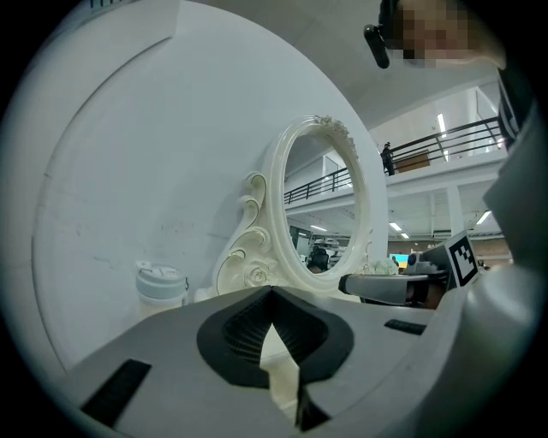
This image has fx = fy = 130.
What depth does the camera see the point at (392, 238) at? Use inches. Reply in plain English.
Roughly 186.6 inches.
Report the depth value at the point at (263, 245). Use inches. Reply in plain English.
Approximately 11.5 inches.
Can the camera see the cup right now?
yes
